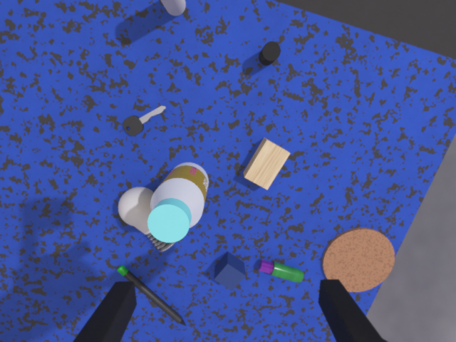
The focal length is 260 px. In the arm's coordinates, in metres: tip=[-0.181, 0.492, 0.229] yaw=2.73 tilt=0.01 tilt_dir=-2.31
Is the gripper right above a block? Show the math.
Block: at (266, 163)
Going straight down, the gripper lands at: (226, 181)
Offset right in the picture: about 0.041 m
Offset up in the picture: about 0.026 m
Picture right, in the arm's axes = (cos(yaw), sin(yaw)) = (cos(2.73), sin(2.73)) = (-0.916, 0.400)
Picture up, in the arm's axes = (-sin(yaw), cos(yaw)) = (-0.400, -0.916)
Move = offset right * picture right + offset up * picture up = 0.041 * (-0.916, 0.400) + 0.026 * (-0.400, -0.916) = (-0.048, -0.007) m
Target = tip + move = (-0.181, 0.492) + (-0.048, -0.007) = (-0.229, 0.485) m
Length of the move = sqrt((-0.048)^2 + (-0.007)^2) = 0.049 m
Lined up (within 0.02 m)? 0.049 >= 0.02, so no
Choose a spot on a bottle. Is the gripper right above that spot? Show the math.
Bottle: at (178, 202)
Going straight down, the gripper lands at: (226, 181)
Offset right in the picture: about -0.035 m
Offset up in the picture: about 0.014 m (as if seen from straight overhead; perspective puts the point's pixel below the landing spot)
Picture right, in the arm's axes = (cos(yaw), sin(yaw)) = (cos(2.73), sin(2.73)) = (-0.916, 0.400)
Picture up, in the arm's axes = (-sin(yaw), cos(yaw)) = (-0.400, -0.916)
Move = offset right * picture right + offset up * picture up = -0.035 * (-0.916, 0.400) + 0.014 * (-0.400, -0.916) = (0.026, -0.027) m
Target = tip + move = (-0.181, 0.492) + (0.026, -0.027) = (-0.155, 0.465) m
Length of the move = sqrt(0.026^2 + (-0.027)^2) = 0.037 m
Lined up (within 0.02 m)? 0.037 >= 0.02, so no
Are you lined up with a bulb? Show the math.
Bulb: at (140, 212)
Going straight down, the gripper lands at: (226, 181)
Offset right in the picture: about -0.086 m
Offset up in the picture: about -0.018 m
Picture right, in the arm's axes = (cos(yaw), sin(yaw)) = (cos(2.73), sin(2.73)) = (-0.916, 0.400)
Picture up, in the arm's axes = (-sin(yaw), cos(yaw)) = (-0.400, -0.916)
Move = offset right * picture right + offset up * picture up = -0.086 * (-0.916, 0.400) + (-0.018) * (-0.400, -0.916) = (0.086, -0.018) m
Target = tip + move = (-0.181, 0.492) + (0.086, -0.018) = (-0.095, 0.474) m
Length of the move = sqrt(0.086^2 + (-0.018)^2) = 0.088 m
Lined up (within 0.02 m)? 0.088 >= 0.02, so no
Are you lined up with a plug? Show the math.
Plug: at (281, 271)
Going straight down, the gripper lands at: (226, 181)
Offset right in the picture: about 0.064 m
Offset up in the picture: about -0.106 m
Picture right, in the arm's axes = (cos(yaw), sin(yaw)) = (cos(2.73), sin(2.73)) = (-0.916, 0.400)
Picture up, in the arm's axes = (-sin(yaw), cos(yaw)) = (-0.400, -0.916)
Move = offset right * picture right + offset up * picture up = 0.064 * (-0.916, 0.400) + (-0.106) * (-0.400, -0.916) = (-0.016, 0.123) m
Target = tip + move = (-0.181, 0.492) + (-0.016, 0.123) = (-0.197, 0.615) m
Length of the move = sqrt((-0.016)^2 + 0.123^2) = 0.124 m
Lined up (within 0.02 m)? 0.124 >= 0.02, so no
